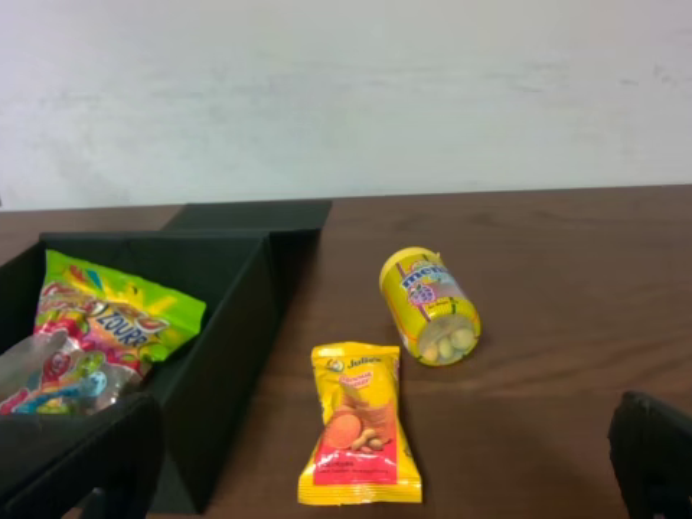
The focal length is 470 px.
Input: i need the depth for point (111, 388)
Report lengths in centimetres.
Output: about 32.4 centimetres
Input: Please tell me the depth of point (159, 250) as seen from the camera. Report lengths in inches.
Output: about 15.0 inches
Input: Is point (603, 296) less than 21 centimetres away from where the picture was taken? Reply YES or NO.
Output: NO
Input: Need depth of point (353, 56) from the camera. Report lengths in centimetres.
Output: about 53.3 centimetres
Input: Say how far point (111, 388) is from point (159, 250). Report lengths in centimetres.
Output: about 11.1 centimetres
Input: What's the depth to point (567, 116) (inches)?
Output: about 21.2 inches
